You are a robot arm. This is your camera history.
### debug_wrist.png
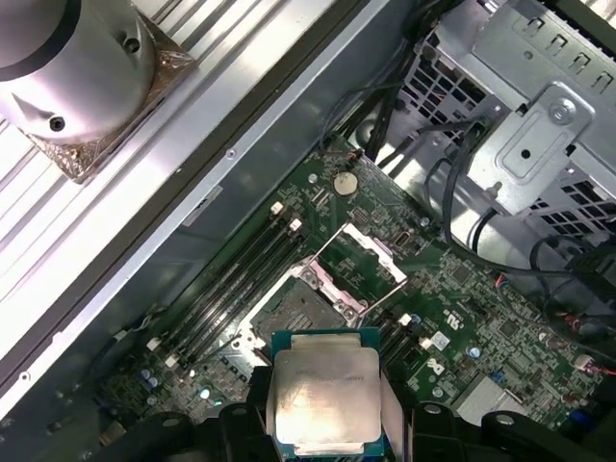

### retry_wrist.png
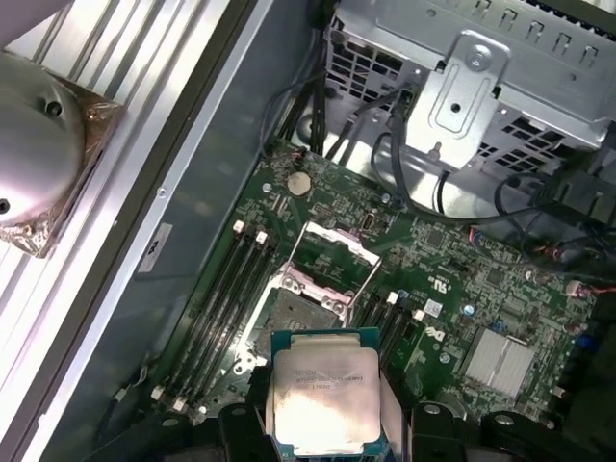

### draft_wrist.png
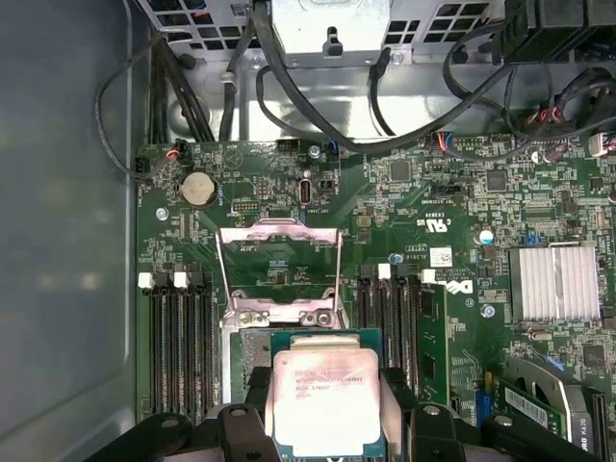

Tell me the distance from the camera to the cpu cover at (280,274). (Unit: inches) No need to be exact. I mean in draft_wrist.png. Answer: ~9 in
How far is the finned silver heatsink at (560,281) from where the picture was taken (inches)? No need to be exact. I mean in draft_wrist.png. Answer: ~8 in
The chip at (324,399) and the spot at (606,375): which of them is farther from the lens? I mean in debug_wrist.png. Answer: The spot at (606,375)
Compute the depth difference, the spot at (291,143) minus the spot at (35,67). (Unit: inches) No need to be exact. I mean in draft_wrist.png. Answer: ~3 in
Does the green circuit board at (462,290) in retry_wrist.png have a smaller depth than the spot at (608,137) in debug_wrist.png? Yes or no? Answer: No
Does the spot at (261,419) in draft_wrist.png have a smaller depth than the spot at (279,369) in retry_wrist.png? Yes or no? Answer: Yes
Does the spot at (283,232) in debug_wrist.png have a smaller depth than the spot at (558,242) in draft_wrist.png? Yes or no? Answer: No
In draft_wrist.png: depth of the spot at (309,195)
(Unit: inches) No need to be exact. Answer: ~9 in
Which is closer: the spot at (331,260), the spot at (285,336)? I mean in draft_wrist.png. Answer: The spot at (285,336)
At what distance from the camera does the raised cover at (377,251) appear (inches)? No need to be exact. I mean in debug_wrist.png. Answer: ~13 in
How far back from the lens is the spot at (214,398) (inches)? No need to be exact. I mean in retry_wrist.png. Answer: ~12 in
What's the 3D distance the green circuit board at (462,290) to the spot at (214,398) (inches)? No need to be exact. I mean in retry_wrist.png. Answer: ~9 in
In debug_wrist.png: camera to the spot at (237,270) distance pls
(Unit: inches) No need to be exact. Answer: ~12 in
